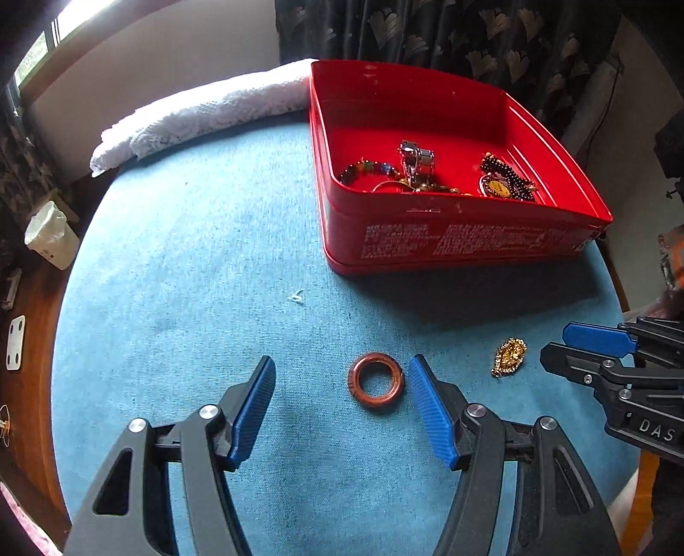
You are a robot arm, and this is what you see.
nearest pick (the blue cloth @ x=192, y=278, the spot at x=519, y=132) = The blue cloth @ x=192, y=278
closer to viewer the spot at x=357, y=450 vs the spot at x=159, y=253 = The spot at x=357, y=450
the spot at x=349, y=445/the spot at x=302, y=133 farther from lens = The spot at x=302, y=133
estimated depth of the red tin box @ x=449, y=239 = 13.5 centimetres
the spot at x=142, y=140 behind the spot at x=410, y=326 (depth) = 4.3 centimetres
